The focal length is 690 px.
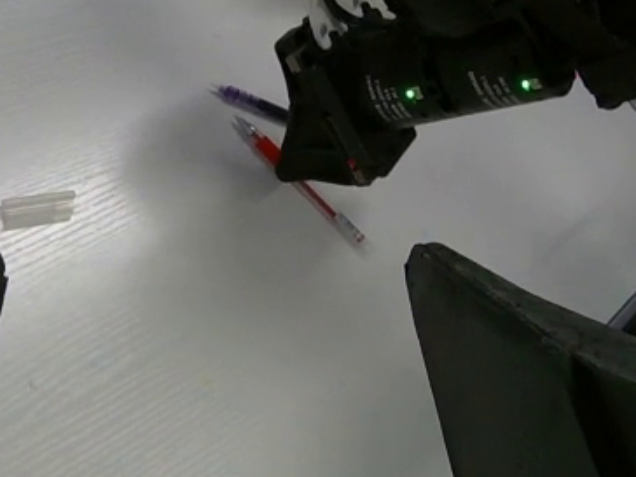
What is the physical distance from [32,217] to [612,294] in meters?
0.48

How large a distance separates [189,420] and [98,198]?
0.459 ft

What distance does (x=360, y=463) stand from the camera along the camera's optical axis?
1.415 ft

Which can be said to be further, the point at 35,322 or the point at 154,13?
the point at 154,13

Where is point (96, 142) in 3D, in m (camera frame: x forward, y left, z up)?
(0.414, 0.139, 0.060)

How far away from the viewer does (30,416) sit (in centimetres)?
33.8

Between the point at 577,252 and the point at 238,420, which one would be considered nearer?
the point at 238,420

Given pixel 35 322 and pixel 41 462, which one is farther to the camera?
pixel 35 322

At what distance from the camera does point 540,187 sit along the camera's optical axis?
2.056ft

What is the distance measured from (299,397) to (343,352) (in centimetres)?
4.6

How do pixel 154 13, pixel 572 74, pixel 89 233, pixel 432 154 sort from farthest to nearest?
1. pixel 432 154
2. pixel 154 13
3. pixel 89 233
4. pixel 572 74

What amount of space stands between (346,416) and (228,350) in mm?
87

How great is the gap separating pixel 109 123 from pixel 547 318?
371 millimetres

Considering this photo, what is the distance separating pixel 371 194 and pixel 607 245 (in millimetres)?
251

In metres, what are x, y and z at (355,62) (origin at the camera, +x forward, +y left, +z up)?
(0.367, -0.020, 0.095)

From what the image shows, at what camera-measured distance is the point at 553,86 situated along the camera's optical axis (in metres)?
0.32

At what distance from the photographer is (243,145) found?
473mm

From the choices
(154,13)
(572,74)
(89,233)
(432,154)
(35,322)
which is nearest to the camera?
(572,74)

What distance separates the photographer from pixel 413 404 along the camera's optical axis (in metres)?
0.47

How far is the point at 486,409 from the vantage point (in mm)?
114

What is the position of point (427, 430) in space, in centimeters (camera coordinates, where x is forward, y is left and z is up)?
(46.6, -6.9, -12.4)

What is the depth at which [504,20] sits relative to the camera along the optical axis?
0.998ft

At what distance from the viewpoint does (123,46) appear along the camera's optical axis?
1.482ft
